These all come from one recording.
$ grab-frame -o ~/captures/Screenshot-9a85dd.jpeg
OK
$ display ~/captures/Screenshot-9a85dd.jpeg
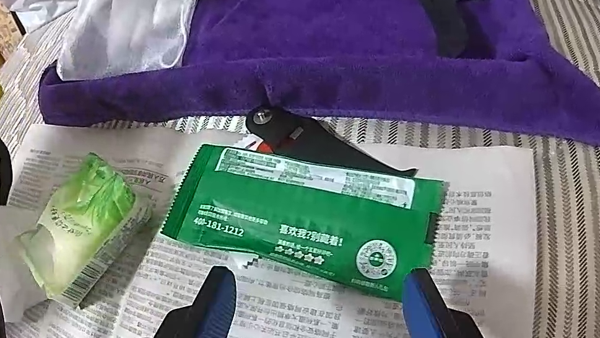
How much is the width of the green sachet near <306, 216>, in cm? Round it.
~5 centimeters.

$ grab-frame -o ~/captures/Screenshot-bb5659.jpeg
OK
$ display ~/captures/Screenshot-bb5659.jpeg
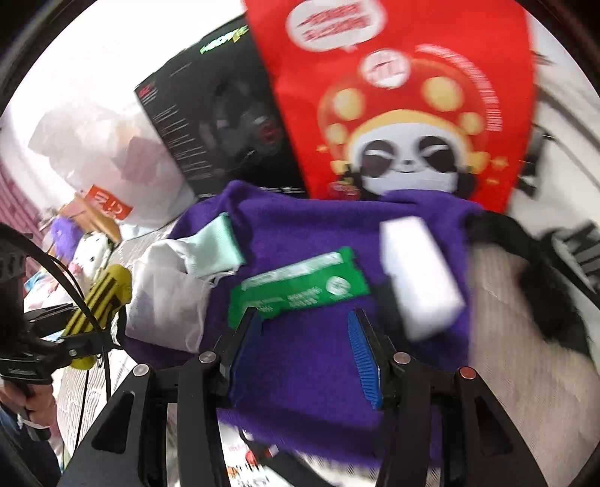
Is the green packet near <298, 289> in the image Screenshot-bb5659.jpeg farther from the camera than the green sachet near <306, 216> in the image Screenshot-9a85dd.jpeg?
Yes.

